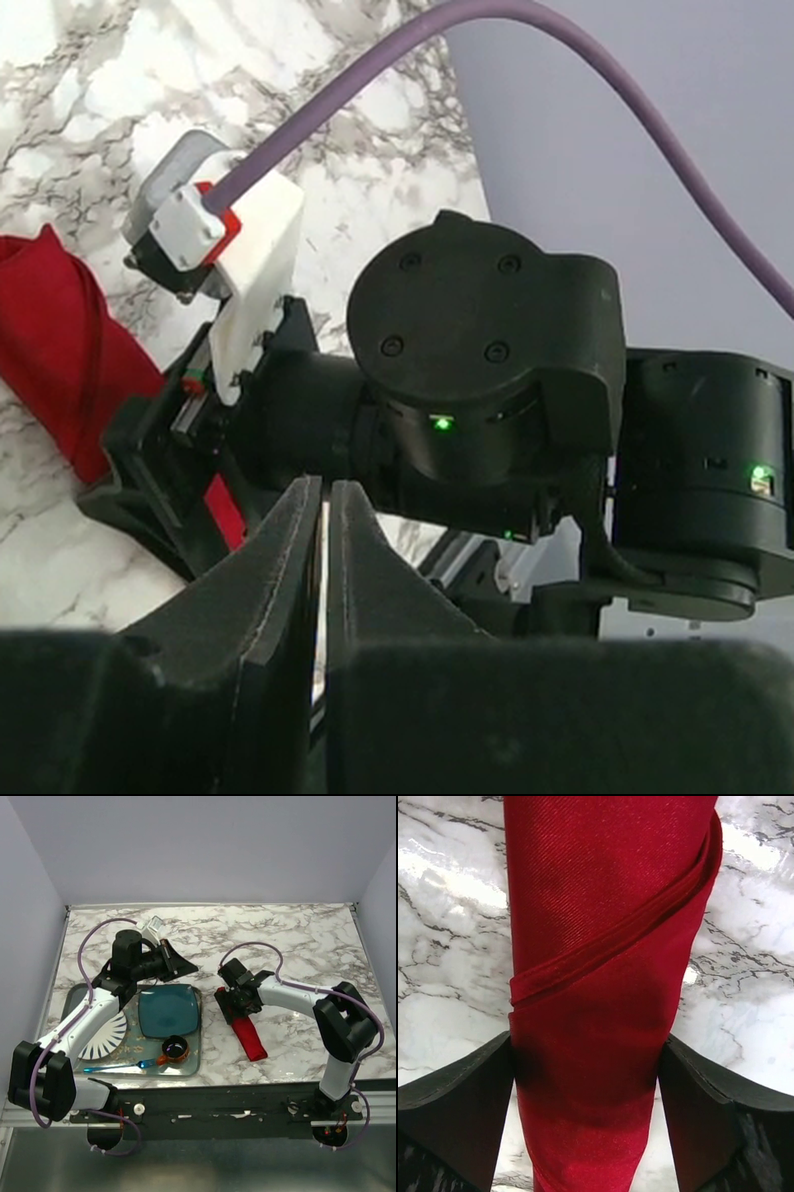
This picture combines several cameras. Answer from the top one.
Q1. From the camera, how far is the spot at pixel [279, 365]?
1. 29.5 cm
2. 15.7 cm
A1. 1. 29.5 cm

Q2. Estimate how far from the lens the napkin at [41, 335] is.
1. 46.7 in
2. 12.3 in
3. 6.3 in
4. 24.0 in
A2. 2. 12.3 in

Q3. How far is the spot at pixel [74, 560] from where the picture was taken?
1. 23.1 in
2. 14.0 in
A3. 2. 14.0 in

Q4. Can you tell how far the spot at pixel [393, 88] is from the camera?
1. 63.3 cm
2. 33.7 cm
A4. 1. 63.3 cm

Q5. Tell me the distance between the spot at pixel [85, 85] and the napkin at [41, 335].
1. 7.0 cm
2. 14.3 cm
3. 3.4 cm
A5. 2. 14.3 cm

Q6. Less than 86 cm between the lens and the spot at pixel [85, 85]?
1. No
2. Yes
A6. 2. Yes

